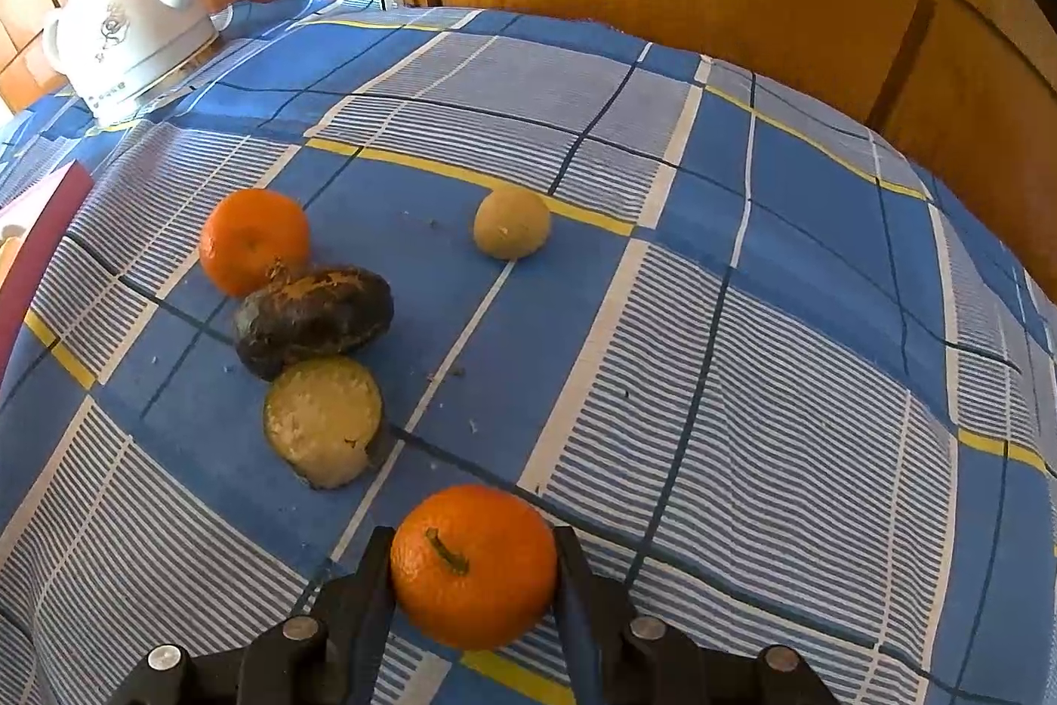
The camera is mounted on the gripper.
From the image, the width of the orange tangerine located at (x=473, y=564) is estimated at 4 cm.
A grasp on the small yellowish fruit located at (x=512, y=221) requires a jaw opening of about 3 cm.
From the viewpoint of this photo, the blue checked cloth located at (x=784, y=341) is 14 cm away.
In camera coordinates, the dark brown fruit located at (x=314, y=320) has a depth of 11 cm.
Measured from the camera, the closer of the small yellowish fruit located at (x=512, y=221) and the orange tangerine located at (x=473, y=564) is the orange tangerine.
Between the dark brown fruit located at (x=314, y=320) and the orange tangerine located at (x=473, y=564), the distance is 7 cm.
